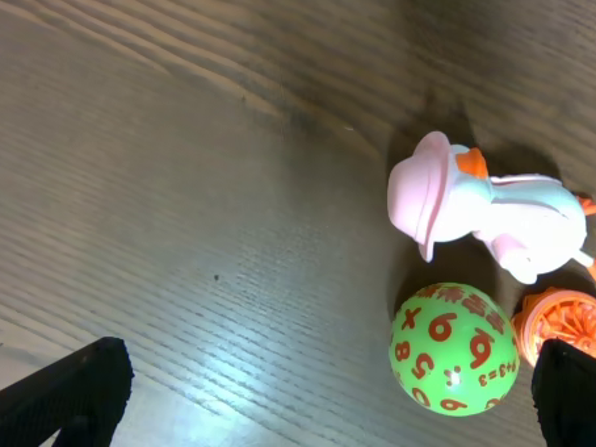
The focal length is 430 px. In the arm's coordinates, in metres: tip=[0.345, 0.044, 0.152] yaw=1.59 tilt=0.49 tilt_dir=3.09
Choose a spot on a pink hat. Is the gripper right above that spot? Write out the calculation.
Pink hat: pixel (419, 188)
Spot straight below the gripper: (310, 275)
Offset right in the image ≈ 0.054 m
Offset up in the image ≈ 0.050 m
Image right, in the arm's axes = (cos(yaw), sin(yaw)) = (cos(1.59), sin(1.59)) = (-0.019, 1.000)
Image up, in the arm's axes = (-sin(yaw), cos(yaw)) = (-1.000, -0.019)
Move = offset right × image right + offset up × image up = 0.054 × (-0.019, 1.000) + 0.050 × (-1.000, -0.019) = (-0.051, 0.053) m
Goal = tip + move = (0.345, 0.044) + (-0.051, 0.053) = (0.294, 0.097) m
Distance to move = √((-0.051)² + 0.053²) = 0.074 m
Lined up (within 0.02 m)? 0.074 ≥ 0.02, so no
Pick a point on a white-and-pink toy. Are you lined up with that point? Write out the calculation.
White-and-pink toy: pixel (519, 211)
Spot straight below the gripper: (310, 275)
Offset right in the image ≈ 0.105 m
Offset up in the image ≈ 0.039 m
Image right, in the arm's axes = (cos(yaw), sin(yaw)) = (cos(1.59), sin(1.59)) = (-0.019, 1.000)
Image up, in the arm's axes = (-sin(yaw), cos(yaw)) = (-1.000, -0.019)
Move = offset right × image right + offset up × image up = 0.105 × (-0.019, 1.000) + 0.039 × (-1.000, -0.019) = (-0.041, 0.104) m
Goal = tip + move = (0.345, 0.044) + (-0.041, 0.104) = (0.304, 0.148) m
Distance to move = √((-0.041)² + 0.104²) = 0.112 m
Lined up (within 0.02 m)? 0.112 ≥ 0.02, so no
